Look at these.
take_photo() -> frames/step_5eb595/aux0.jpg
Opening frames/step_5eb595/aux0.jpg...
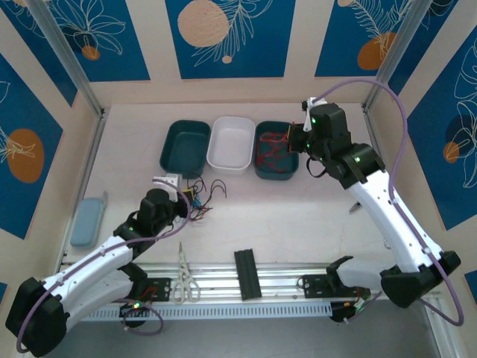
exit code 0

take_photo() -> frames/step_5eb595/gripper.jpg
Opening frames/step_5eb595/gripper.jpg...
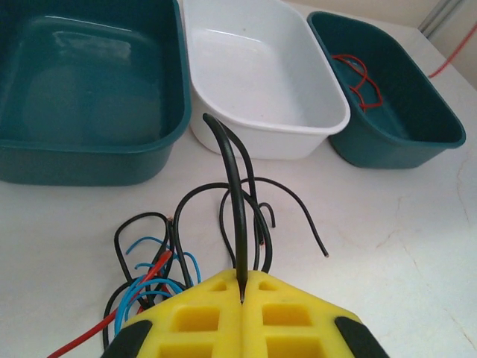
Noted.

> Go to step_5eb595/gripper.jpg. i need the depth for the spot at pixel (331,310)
6.6 cm
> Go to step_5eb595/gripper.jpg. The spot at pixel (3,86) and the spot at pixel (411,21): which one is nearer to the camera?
the spot at pixel (3,86)
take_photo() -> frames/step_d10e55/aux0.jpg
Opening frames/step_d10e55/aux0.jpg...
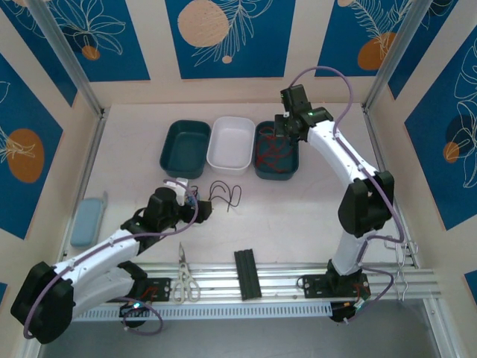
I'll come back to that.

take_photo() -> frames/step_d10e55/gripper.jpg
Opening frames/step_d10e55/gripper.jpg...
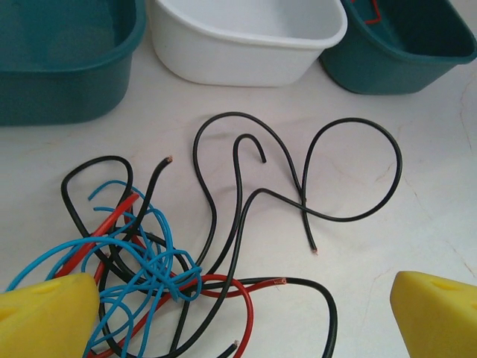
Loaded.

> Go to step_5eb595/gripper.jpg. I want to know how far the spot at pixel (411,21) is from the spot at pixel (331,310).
86.1 cm
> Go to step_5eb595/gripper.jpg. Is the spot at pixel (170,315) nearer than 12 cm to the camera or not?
yes
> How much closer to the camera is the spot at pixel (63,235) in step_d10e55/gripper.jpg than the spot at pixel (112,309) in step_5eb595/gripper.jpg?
2.5 cm
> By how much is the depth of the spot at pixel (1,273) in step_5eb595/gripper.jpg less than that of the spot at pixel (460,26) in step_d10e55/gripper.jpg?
12.9 cm
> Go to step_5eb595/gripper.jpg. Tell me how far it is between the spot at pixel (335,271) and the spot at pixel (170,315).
22.7 cm
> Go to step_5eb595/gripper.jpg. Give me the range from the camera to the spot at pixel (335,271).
26.2 cm
